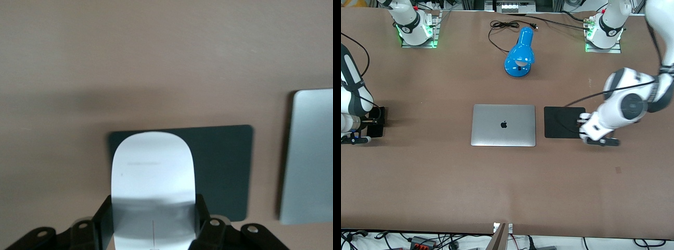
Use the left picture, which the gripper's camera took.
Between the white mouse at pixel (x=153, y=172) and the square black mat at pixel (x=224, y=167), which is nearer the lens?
white mouse
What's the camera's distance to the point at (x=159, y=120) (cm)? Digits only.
27.3
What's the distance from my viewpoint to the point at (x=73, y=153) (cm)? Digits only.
28.2
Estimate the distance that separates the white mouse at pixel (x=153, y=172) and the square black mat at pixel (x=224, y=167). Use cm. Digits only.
18.7
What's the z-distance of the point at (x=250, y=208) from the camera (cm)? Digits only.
31.9
